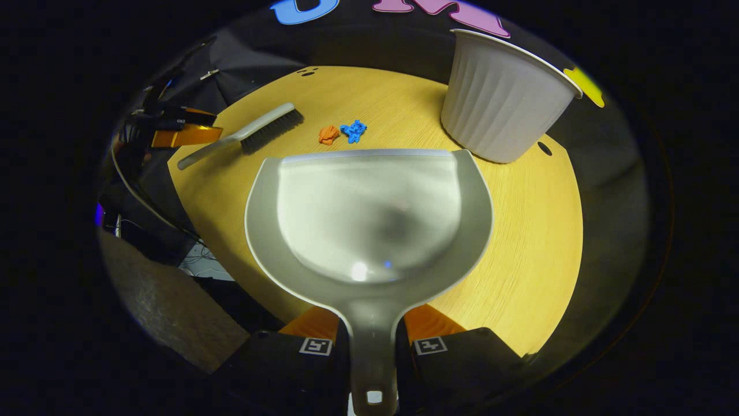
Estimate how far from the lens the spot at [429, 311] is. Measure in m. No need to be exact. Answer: 0.10 m
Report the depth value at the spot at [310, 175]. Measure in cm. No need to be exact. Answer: 17 cm
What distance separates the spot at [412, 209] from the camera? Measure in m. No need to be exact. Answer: 0.16 m
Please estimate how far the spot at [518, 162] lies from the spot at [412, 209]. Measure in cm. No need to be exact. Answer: 29 cm
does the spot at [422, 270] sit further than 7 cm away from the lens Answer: yes
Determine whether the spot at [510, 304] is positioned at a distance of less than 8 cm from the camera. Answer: no
